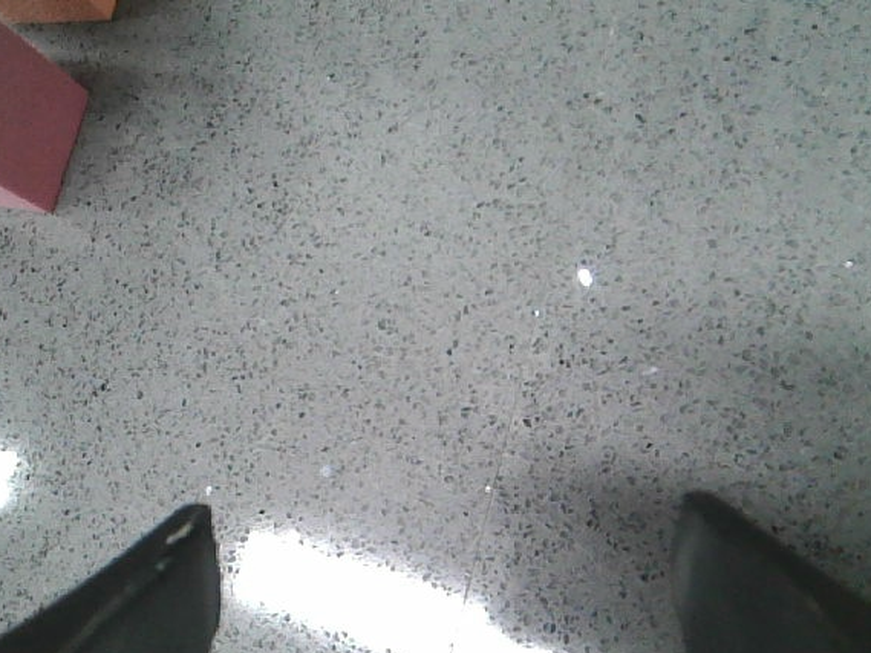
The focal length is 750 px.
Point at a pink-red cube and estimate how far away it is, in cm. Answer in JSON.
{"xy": [13, 115], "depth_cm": 30.7}
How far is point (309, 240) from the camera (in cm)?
29.9
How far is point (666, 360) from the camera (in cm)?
25.4
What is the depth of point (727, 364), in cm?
24.9
